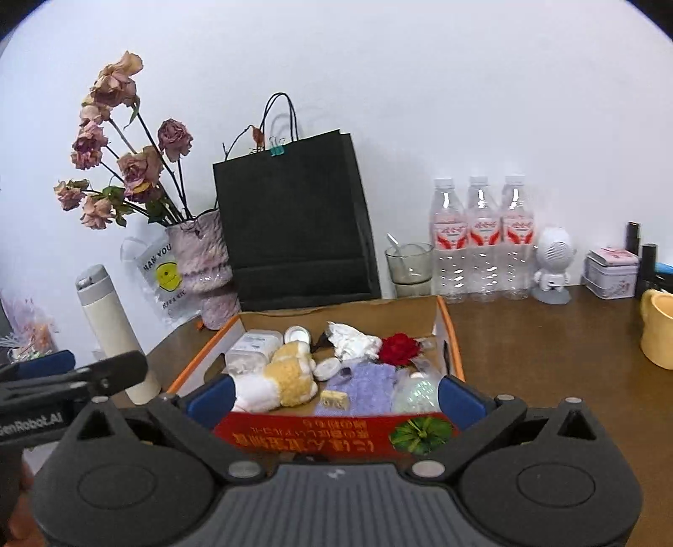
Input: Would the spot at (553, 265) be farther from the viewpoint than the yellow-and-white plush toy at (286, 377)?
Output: yes
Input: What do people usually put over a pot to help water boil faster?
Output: A lid
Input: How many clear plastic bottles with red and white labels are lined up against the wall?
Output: Three bottles
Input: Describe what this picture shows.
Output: A robot gripper faces a table holding an open cardboard box of assorted small items, with a vase of flowers, a paper bag, a glass and some water bottles behind it.
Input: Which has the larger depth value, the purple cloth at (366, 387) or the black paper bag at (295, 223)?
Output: black paper bag
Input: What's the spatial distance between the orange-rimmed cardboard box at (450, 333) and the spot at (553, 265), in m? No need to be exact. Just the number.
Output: 0.29
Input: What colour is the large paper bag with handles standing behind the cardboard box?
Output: Black
